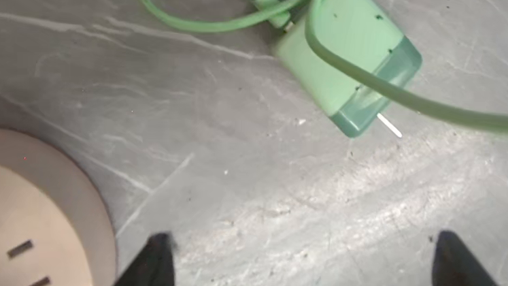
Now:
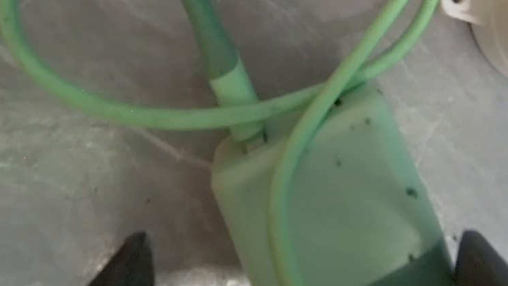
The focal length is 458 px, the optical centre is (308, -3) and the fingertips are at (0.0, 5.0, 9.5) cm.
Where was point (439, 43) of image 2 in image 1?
out of view
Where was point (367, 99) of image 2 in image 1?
out of view
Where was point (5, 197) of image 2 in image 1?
[159, 109]
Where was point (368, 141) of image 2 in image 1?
out of view
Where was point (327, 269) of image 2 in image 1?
[347, 71]
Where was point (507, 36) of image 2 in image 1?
out of view
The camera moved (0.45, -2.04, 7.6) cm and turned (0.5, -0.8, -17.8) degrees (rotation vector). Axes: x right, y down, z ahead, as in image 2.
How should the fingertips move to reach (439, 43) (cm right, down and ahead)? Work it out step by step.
In image 1: out of view, so can't triangulate
Depth ~ 12.3 cm
Right of the camera = (x - centre x) * depth / focal length = (439 - 308) * 12.3 / 458 = 3.5 cm
Down from the camera = (y - centre y) * depth / focal length = (43 - (-3)) * 12.3 / 458 = 1.2 cm
Offset = (right, down, depth) - fingertips = (3.5, 1.2, 12.3) - (0.0, 5.0, 9.5) = (3.5, -3.8, 2.8) cm
Is that point where the fingertips would close? no
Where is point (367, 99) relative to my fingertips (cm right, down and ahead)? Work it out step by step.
In image 1: out of view, so can't triangulate
Depth ~ 9.6 cm
Right of the camera = (x - centre x) * depth / focal length = (367 - 308) * 9.6 / 458 = 1.2 cm
Down from the camera = (y - centre y) * depth / focal length = (99 - (-3)) * 9.6 / 458 = 2.1 cm
Offset = (right, down, depth) - fingertips = (1.2, 2.1, 9.6) - (0.0, 5.0, 9.5) = (1.2, -2.9, 0.1) cm
Is that point where the fingertips would close? no
